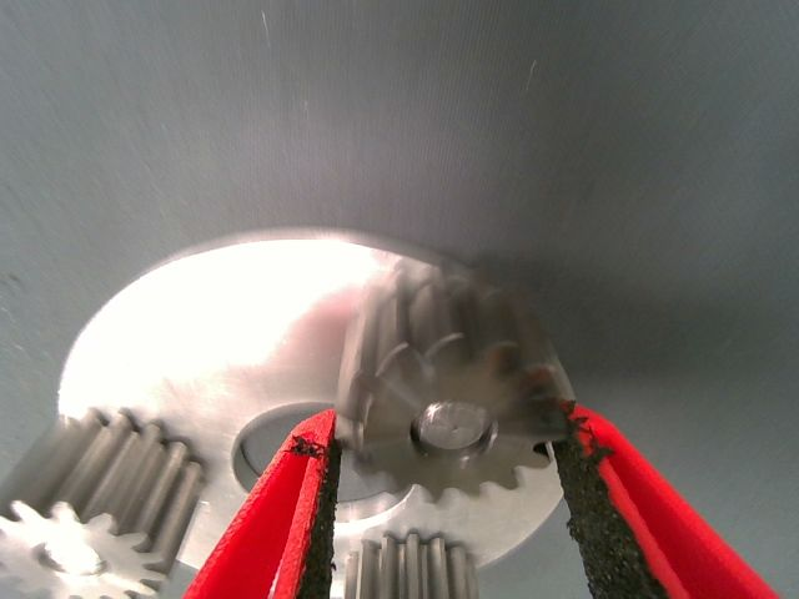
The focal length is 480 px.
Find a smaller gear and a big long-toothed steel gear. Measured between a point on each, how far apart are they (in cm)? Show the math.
Smaller gear: at (56, 554), depth ≈ 10.6 cm
Big long-toothed steel gear: at (453, 379), depth ≈ 7.8 cm
Difference across the image ≈ 9.6 cm
Depth difference = 10.6 - 7.8 = 2.8 cm
Straight-line distance = √(difference across the image² + depth difference²) = √(9.6² + 2.8²) = 10.0 cm
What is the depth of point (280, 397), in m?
0.117
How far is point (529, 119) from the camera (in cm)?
9.1
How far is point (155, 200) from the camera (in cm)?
9.7
